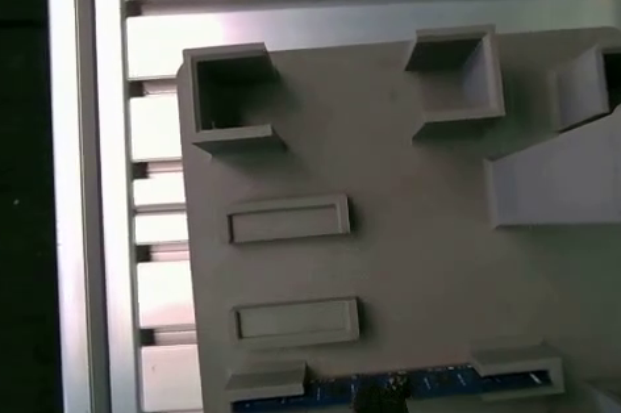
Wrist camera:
how long is the thing, the grey fixture block located at x=303, y=322
Give it in centimetres.
=> 5.6 cm
Is the grey fixture block located at x=303, y=322 small enough across to fit a 3 cm opening? (Y/N)
=> Y
Camera distance of the grey fixture block located at x=303, y=322? Give it in centimetres.
=> 23.3 cm
